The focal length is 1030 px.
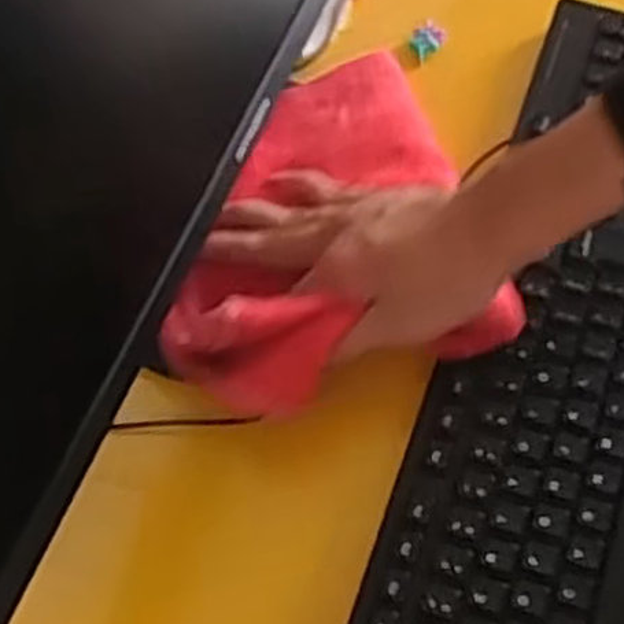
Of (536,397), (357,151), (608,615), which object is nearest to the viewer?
(608,615)

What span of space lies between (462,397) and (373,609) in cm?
11.1

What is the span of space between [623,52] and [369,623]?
354 millimetres

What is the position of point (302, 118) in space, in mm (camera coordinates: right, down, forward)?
(-5, -108, 580)

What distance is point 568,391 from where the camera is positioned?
1.664 ft

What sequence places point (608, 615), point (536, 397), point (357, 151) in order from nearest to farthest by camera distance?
point (608, 615), point (536, 397), point (357, 151)

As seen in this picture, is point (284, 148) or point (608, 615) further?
point (284, 148)

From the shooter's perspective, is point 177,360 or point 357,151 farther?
point 357,151

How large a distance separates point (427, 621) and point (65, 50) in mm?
672

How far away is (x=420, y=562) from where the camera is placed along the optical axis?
1.551 ft

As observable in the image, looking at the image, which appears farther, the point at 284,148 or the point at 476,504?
the point at 284,148

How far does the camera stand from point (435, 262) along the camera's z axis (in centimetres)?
46.9

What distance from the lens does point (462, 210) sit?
46.6 cm

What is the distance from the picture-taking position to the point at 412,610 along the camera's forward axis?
464 mm

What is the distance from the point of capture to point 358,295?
18.79 inches

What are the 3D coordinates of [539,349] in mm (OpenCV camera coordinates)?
(116, 19, 518)

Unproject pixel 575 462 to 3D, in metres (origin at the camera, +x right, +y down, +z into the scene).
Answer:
(0.127, 0.073, 0.491)

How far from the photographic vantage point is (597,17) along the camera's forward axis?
60.9cm

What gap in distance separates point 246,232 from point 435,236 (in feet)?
0.359

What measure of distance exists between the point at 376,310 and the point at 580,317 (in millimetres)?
121

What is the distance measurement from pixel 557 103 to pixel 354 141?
0.122 meters

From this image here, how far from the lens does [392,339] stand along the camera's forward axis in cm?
47.5

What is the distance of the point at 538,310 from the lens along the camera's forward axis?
0.528 metres
